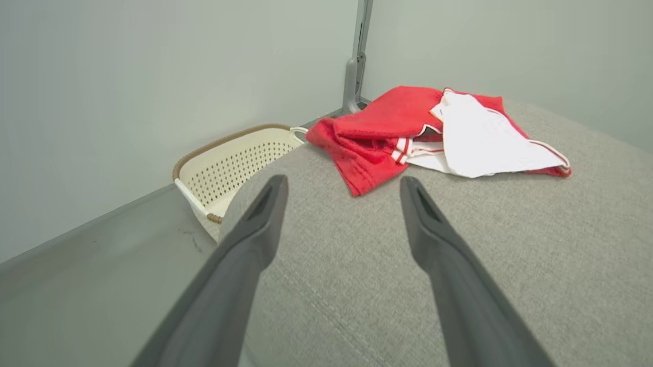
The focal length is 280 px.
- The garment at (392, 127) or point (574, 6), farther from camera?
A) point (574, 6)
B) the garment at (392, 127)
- A)
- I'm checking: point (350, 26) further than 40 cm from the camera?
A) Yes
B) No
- A)
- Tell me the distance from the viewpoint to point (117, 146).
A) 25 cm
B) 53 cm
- B)
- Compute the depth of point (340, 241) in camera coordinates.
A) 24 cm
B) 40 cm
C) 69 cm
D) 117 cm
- A)
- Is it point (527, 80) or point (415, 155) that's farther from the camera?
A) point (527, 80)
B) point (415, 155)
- A)
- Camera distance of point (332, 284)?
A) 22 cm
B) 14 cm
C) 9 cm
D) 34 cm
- A)
